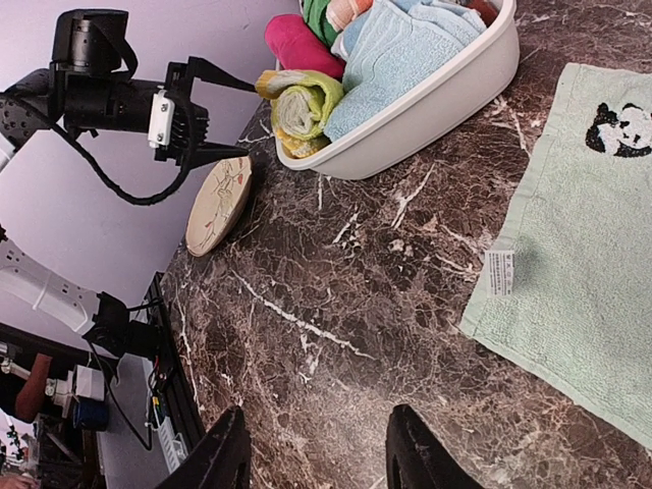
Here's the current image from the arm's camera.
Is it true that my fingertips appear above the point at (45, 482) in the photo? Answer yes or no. Yes.
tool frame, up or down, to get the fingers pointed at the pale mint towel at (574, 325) You'd move down.
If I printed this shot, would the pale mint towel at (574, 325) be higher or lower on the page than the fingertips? In the shot, the pale mint towel at (574, 325) appears higher than the fingertips.
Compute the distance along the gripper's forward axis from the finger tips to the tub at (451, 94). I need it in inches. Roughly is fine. 8 inches in the pointing direction.
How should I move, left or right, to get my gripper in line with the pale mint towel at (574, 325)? That's right.
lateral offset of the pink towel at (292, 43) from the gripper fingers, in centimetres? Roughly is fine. It comes to 3 centimetres to the left.
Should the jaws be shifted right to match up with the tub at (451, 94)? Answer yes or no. Yes
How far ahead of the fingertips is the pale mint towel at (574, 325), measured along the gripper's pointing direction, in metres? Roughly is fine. 0.07 metres in the pointing direction.
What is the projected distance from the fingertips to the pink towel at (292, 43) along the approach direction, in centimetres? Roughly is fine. Approximately 42 centimetres.
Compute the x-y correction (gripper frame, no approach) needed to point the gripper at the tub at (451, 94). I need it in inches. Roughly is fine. Move 4 inches to the right and 4 inches up.
